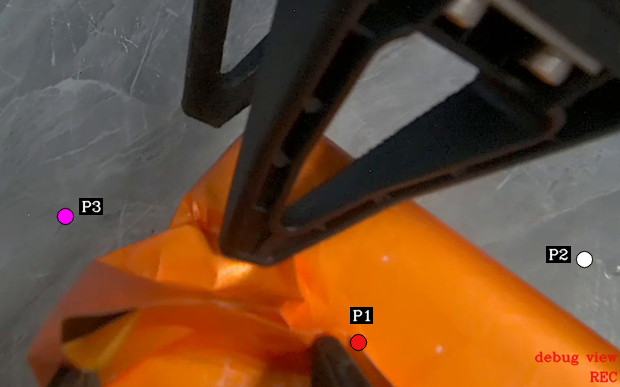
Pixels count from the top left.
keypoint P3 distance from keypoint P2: 25.5 cm
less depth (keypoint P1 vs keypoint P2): keypoint P1
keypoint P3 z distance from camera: 24.3 cm
